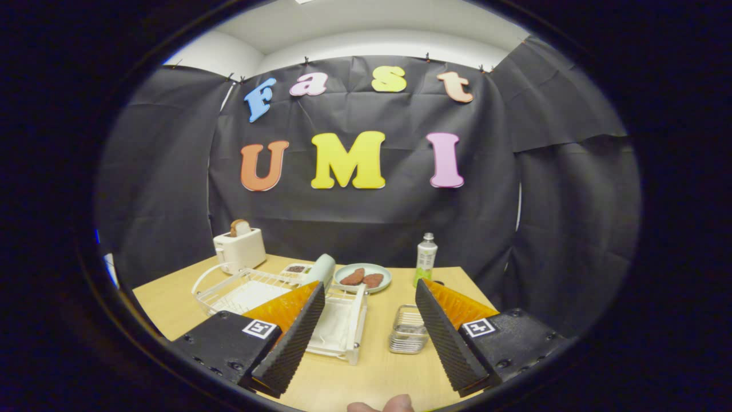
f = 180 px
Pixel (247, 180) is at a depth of 32.2 inches.
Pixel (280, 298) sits 4.0 inches from the camera.
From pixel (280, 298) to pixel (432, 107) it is 42.4 inches.
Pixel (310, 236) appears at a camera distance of 32.8 inches.
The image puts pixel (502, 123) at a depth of 29.4 inches.
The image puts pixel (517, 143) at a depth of 27.6 inches.
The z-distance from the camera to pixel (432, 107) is 32.0 inches.
